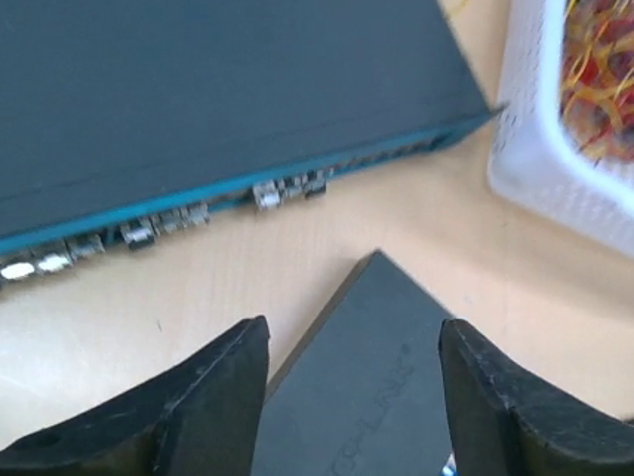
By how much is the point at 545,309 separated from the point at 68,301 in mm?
289

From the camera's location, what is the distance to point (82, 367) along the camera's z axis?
10.77 inches

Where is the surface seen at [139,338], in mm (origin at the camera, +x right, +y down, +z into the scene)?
(-84, 49, 286)

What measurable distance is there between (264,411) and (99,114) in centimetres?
15.2

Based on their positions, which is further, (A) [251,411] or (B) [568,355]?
(B) [568,355]

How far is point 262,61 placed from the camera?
0.30m

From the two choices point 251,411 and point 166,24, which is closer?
point 251,411

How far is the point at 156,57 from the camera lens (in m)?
0.28

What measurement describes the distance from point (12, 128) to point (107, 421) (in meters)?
0.20

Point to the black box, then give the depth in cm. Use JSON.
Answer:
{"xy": [359, 451], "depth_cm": 28.1}

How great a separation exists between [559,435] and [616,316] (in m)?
0.38

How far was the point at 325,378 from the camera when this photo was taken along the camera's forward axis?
0.29 meters

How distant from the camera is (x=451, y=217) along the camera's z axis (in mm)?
373

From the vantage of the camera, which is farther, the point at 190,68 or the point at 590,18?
the point at 590,18

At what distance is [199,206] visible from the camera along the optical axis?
0.29m

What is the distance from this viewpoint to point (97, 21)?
0.28 meters

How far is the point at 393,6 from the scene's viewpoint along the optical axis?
0.35 meters

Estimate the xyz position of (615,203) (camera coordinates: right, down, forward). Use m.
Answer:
(0.157, -0.018, 0.291)
